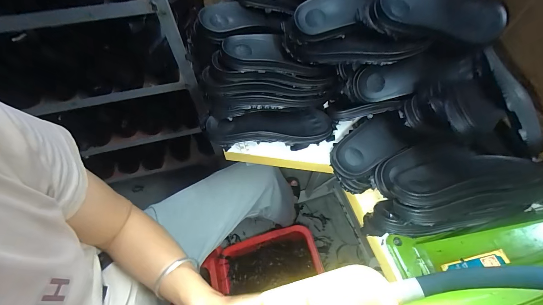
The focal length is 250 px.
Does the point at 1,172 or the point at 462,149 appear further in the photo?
the point at 462,149

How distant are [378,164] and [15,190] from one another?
0.45m

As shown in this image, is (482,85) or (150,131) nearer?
(482,85)

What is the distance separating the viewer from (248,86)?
44.5 cm

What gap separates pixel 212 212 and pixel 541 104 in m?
0.68

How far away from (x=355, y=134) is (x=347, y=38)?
0.17 m

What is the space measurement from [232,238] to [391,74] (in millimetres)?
981

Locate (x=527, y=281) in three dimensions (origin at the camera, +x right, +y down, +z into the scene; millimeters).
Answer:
(96, 49, 92)

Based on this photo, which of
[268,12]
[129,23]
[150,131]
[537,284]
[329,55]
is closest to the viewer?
[537,284]

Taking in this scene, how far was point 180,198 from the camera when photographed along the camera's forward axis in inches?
22.88

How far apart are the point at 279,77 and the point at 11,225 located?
385mm

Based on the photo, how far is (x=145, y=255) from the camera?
326 mm

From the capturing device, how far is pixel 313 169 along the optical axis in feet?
1.58

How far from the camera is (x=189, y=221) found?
1.845 feet

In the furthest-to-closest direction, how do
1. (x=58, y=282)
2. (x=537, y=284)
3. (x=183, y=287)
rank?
(x=183, y=287), (x=58, y=282), (x=537, y=284)

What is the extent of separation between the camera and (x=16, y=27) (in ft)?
1.87

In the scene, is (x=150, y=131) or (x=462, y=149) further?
(x=150, y=131)

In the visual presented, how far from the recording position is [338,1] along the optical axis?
1.355 ft

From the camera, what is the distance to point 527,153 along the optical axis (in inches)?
17.40

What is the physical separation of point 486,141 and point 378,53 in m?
0.27

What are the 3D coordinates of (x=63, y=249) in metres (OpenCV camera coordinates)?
(-0.199, 0.093, 0.235)

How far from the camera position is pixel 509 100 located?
0.43 meters

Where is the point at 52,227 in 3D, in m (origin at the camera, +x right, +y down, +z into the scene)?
(-0.199, 0.068, 0.223)
